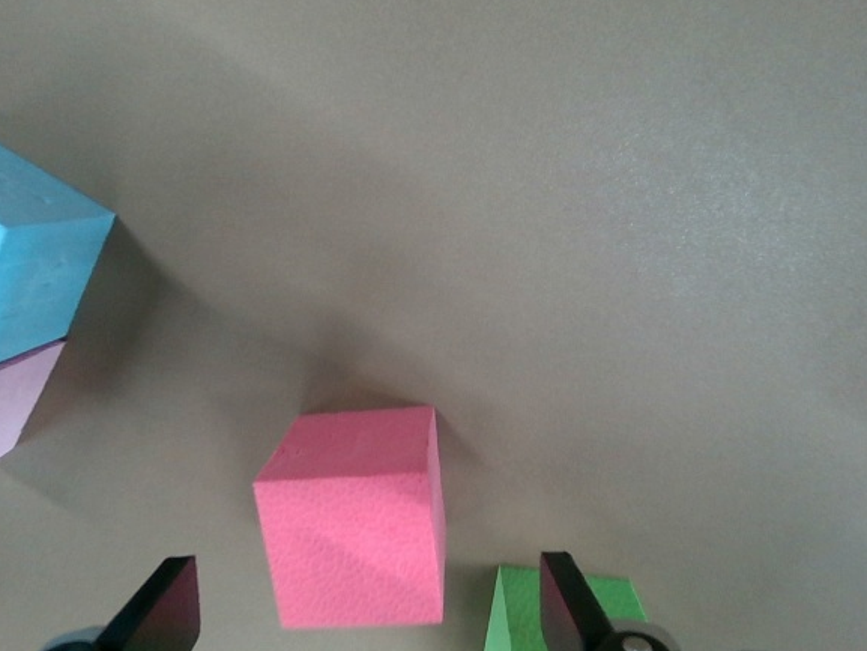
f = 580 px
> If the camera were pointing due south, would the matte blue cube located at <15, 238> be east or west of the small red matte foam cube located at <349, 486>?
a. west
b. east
b.
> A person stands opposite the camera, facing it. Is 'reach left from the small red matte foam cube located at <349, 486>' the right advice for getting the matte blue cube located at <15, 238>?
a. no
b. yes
a.
